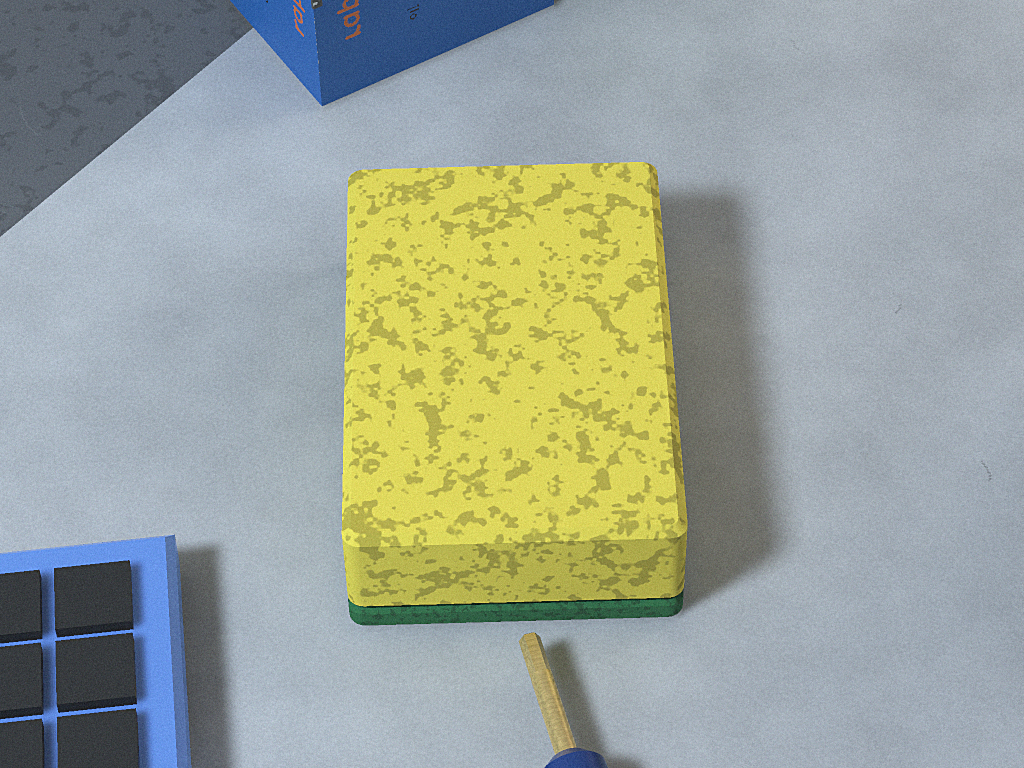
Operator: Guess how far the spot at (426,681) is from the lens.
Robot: Roughly 58.5 cm.
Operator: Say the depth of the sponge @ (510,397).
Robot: Roughly 59.6 cm.
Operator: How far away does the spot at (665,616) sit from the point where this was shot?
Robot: Roughly 59.4 cm.
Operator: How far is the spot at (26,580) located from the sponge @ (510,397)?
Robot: Roughly 11.0 cm.
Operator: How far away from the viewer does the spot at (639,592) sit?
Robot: Roughly 58.7 cm.
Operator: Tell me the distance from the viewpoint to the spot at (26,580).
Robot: Roughly 58.2 cm.
